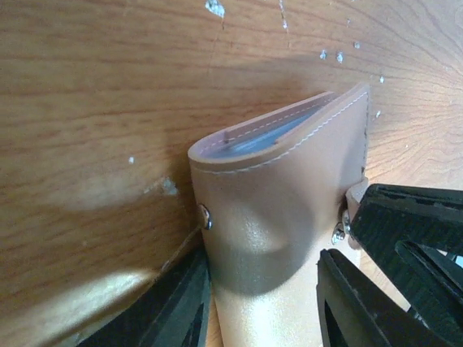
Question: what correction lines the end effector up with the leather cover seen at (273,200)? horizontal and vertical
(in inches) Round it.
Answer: 0 to the right, then 1 up

